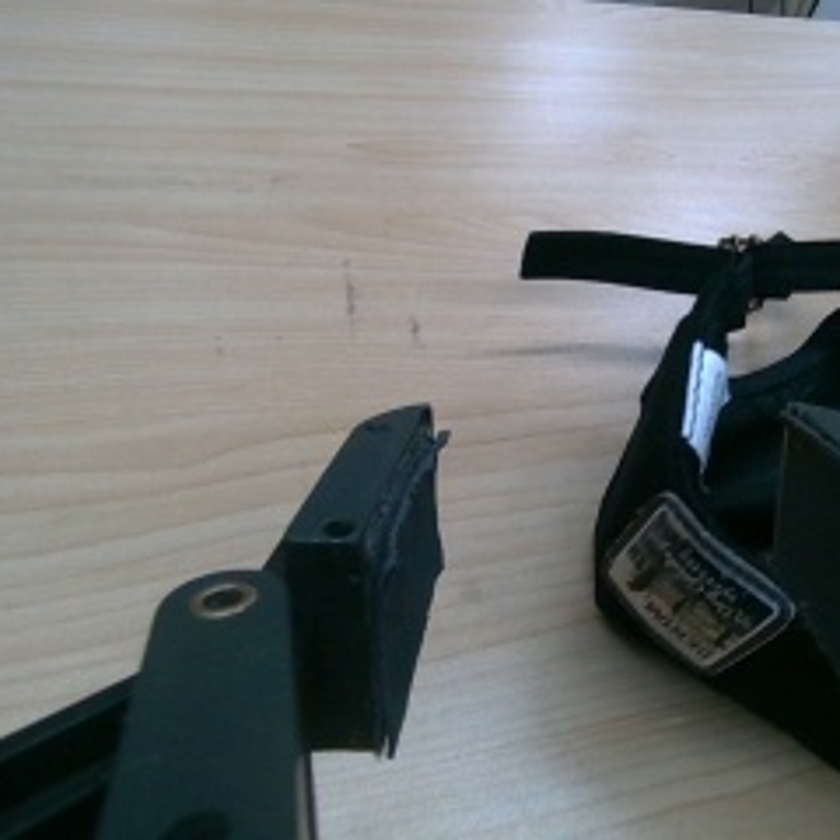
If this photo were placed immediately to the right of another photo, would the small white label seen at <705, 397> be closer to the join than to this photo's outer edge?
no
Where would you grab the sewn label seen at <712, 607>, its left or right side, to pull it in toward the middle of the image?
left
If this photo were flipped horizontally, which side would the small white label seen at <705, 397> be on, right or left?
left
